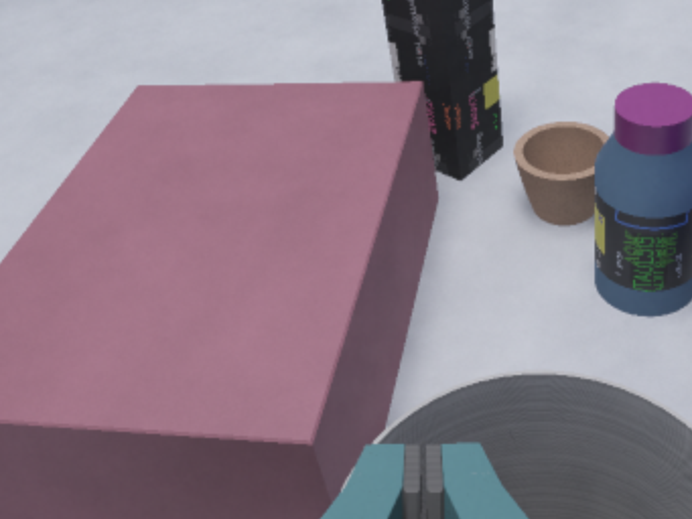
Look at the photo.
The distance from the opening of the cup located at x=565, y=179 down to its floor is 31 mm.
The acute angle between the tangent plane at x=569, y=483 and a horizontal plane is 89°.
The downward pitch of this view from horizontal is 41°.
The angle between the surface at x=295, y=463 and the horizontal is 90°.
